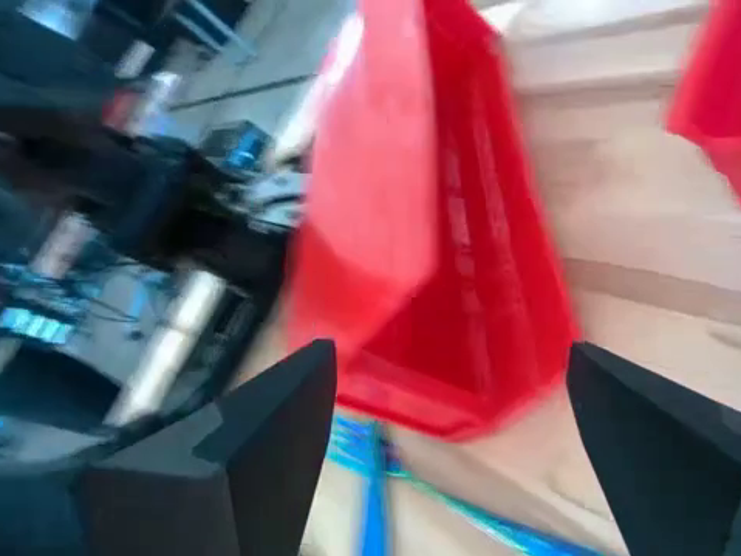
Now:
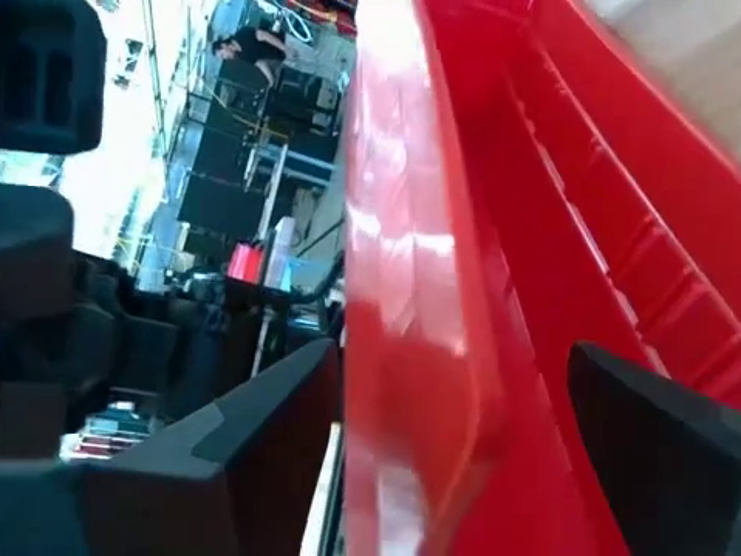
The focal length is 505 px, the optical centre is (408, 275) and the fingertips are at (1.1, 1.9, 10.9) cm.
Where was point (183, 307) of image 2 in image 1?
[147, 151]
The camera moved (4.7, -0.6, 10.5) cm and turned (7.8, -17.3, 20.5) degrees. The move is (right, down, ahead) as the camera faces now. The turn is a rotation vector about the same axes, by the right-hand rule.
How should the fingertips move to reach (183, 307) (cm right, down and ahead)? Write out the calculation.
Same point in image 1: (147, 151)
Lens distortion: small
Corrected for the turn = (147, 151) rotated by (-7.8, 17.3, -20.5) degrees = (307, 292)
Shift in x = 307 - 183 = 124 px
Pixels from centre = 307 - 408 = -101 px
Depth = (focal length * move right - pixels from centre * move ahead) / shift = (505 * 4.7 - (-101) * 10.5) / 124 = (2373.5 - (-1060.5)) / 124 = 3434 / 124 = 27.7 cm
Right of the camera = (x - centre x) * depth / focal length = (183 - 408) * 27.7 / 505 = -12.3 cm
Down from the camera = (y - centre y) * depth / focal length = (307 - 275) * 27.7 / 505 = 1.8 cm
Offset = (right, down, depth) - fingertips = (-12.3, 1.8, 27.7) - (1.1, 1.9, 10.9) = (-13.4, -0.1, 16.8) cm
Between the fingers? no
